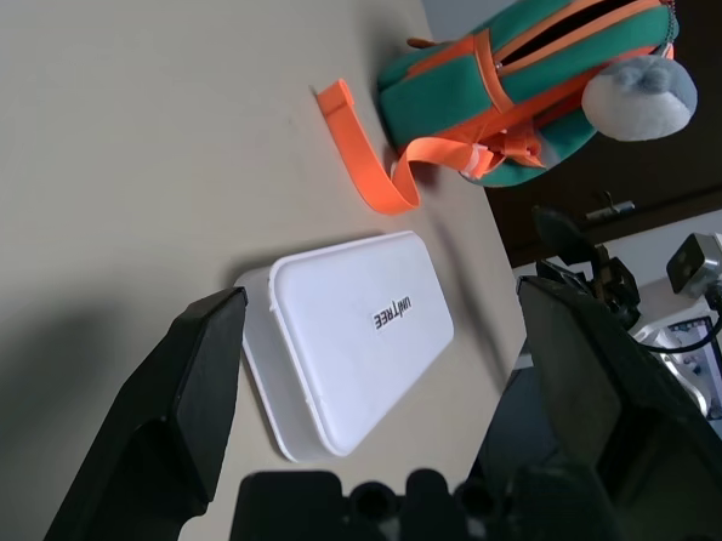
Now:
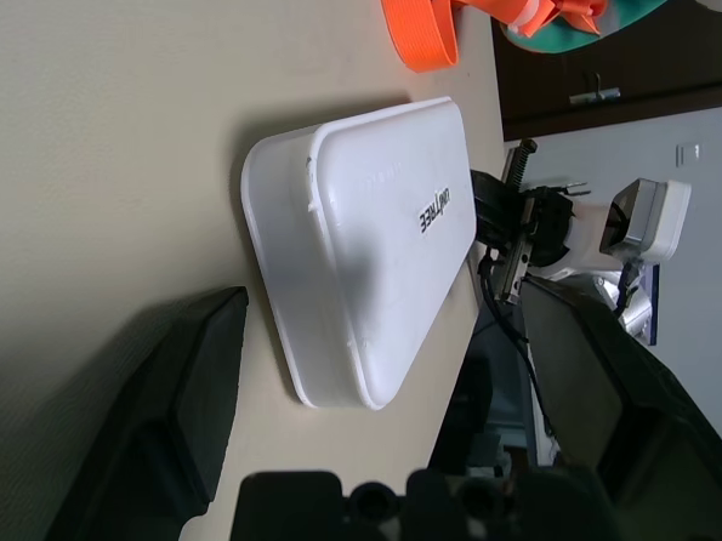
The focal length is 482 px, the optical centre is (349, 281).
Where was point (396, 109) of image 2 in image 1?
[347, 243]
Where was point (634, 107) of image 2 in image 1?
[652, 215]
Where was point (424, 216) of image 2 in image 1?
[379, 317]
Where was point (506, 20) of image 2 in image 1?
[458, 168]
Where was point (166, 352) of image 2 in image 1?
on the gripper
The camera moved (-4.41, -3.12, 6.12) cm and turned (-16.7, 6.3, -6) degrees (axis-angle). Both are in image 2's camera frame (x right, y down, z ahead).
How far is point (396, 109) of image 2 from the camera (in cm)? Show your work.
In image 1: (347, 243)
Lens distortion: small
Without the rotation = (347, 243) rotated by (16.7, -6.3, 6) degrees = (304, 90)
Parallax in x = 304 - 396 = -92 px
Pixels from centre = 304 - 349 = -45 px
Depth = (focal length * move right - pixels from centre * move ahead) / parallax = (482 * (-4.41) - (-45) * 6.12) / (-92) = (-2125.62 - (-275.4)) / (-92) = -1850.22 / (-92) = 20.1 cm
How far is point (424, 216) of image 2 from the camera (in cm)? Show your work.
In image 1: (379, 317)
Lens distortion: small
Without the rotation = (379, 317) rotated by (16.7, -6.3, 6) degrees = (329, 175)
Parallax in x = 329 - 424 = -95 px
Pixels from centre = 329 - 349 = -20 px
Depth = (focal length * move right - pixels from centre * move ahead) / parallax = (482 * (-4.41) - (-20) * 6.12) / (-95) = (-2125.62 - (-122.4)) / (-95) = -2003.22 / (-95) = 21.1 cm
